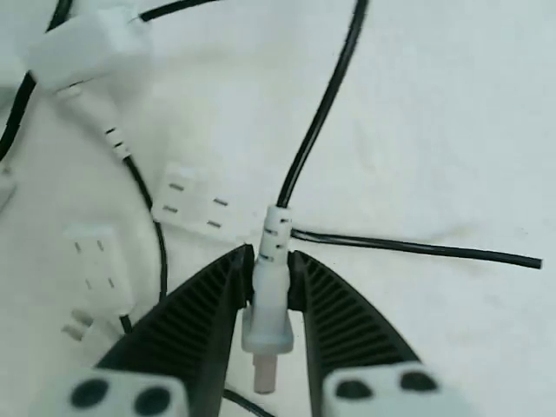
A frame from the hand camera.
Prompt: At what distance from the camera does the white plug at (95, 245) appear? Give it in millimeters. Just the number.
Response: 226

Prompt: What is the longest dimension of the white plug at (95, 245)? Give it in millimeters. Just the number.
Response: 59

